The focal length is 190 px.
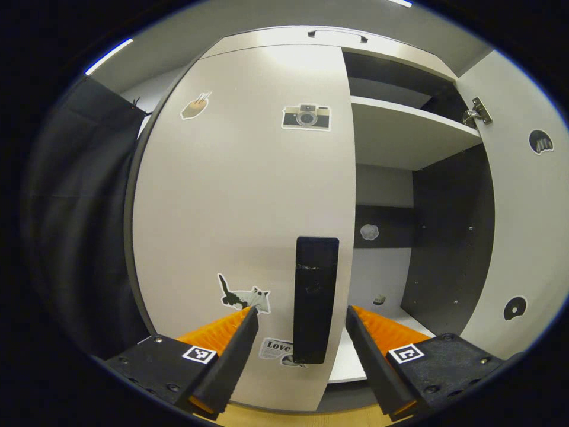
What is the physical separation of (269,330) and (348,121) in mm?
256

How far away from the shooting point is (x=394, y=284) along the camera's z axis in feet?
1.447

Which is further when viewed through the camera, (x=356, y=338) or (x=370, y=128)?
(x=370, y=128)

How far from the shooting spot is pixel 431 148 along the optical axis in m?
0.249

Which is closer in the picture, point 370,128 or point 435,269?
point 370,128

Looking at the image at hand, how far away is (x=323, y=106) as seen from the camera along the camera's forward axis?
16.6cm

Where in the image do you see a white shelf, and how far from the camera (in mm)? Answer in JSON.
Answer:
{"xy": [411, 133], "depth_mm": 217}

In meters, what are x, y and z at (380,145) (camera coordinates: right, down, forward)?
(0.173, -0.145, 0.297)

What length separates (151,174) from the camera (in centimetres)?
18.3

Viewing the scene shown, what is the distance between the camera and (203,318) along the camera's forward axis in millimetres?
171

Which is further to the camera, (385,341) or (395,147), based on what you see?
(395,147)

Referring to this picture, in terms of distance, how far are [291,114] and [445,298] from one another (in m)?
0.456

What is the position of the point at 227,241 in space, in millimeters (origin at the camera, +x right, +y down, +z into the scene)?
(-53, 29, 169)

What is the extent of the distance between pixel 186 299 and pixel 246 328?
101 millimetres

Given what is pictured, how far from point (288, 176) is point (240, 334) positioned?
14.8cm

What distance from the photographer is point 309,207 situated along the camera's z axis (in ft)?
0.532

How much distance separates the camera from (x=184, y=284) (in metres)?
0.174

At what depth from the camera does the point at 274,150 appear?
16.8 centimetres
